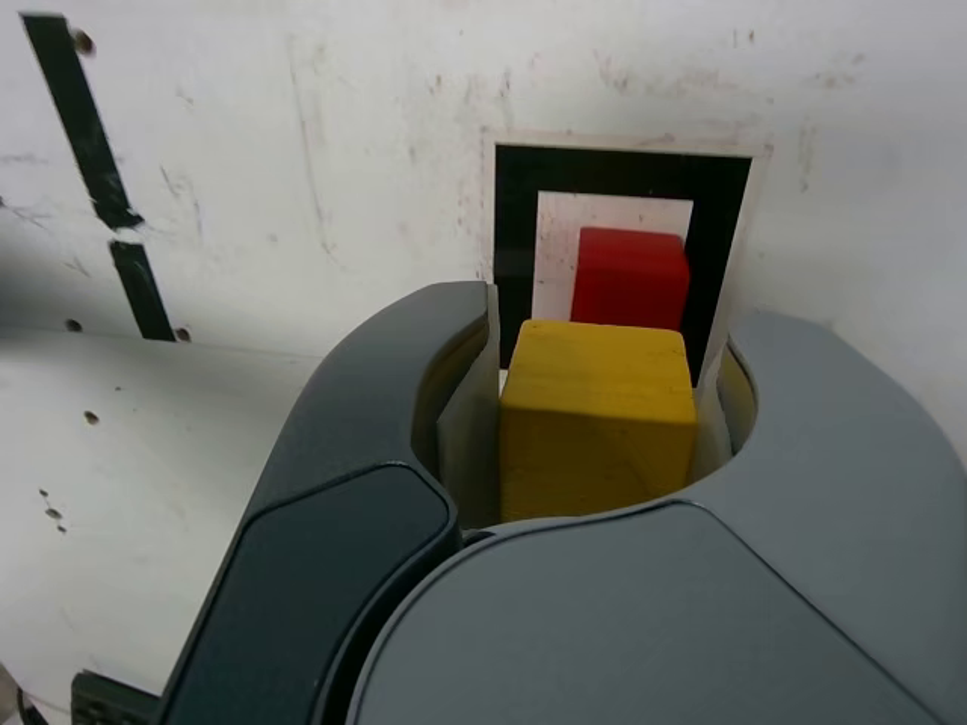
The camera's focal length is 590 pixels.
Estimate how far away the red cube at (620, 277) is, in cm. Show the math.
Actual size ≈ 4.0 cm
Edges: (576, 274), (688, 283)
Size in the image = √((688 - 576)² + (283 - 274)²) = 112 px
Depth = focal length × actual size / size in the image = 590 × 4.0 / 112 = 21.1 cm
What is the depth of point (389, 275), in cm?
26.8
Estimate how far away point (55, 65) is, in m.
0.239
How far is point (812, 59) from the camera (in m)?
0.197
